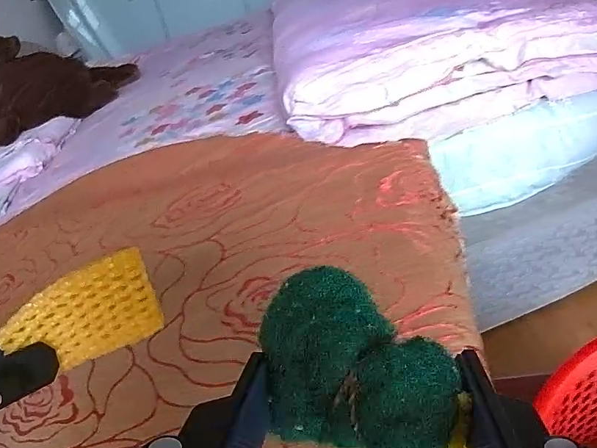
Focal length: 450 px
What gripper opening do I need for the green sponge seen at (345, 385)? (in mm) It measures about 51 millimetres.
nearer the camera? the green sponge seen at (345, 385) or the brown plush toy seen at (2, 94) The green sponge.
